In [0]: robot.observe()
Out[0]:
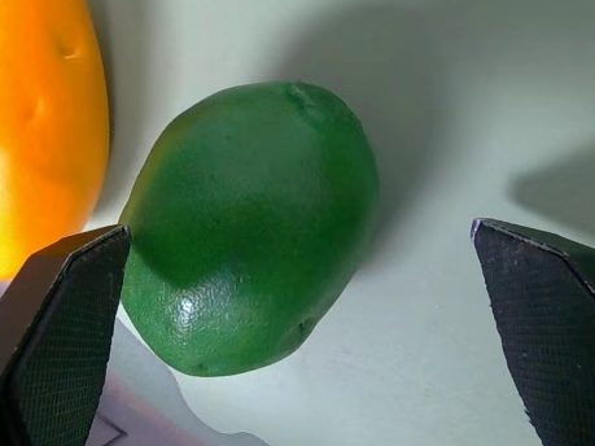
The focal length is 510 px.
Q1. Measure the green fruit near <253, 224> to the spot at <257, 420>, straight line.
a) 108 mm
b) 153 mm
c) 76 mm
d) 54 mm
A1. a

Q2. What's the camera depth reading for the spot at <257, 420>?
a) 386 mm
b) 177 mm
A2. b

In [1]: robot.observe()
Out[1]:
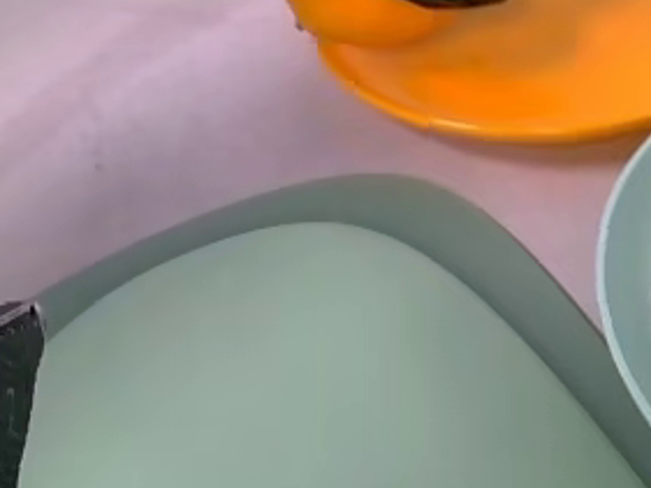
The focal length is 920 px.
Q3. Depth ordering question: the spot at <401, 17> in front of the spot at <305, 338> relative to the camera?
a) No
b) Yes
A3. a

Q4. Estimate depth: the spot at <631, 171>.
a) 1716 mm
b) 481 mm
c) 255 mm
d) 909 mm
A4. c

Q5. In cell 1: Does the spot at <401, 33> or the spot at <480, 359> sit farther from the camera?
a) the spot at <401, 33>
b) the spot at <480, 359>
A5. a

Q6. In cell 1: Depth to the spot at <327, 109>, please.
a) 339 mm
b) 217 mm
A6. a

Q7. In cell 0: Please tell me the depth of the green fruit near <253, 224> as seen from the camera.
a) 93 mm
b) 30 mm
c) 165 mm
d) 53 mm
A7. a

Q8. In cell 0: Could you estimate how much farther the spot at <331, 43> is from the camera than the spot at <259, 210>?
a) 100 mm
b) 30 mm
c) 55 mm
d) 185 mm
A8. b

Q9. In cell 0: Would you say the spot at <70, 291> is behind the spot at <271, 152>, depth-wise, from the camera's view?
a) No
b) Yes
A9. a

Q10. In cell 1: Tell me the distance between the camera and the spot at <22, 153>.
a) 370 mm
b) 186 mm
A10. a

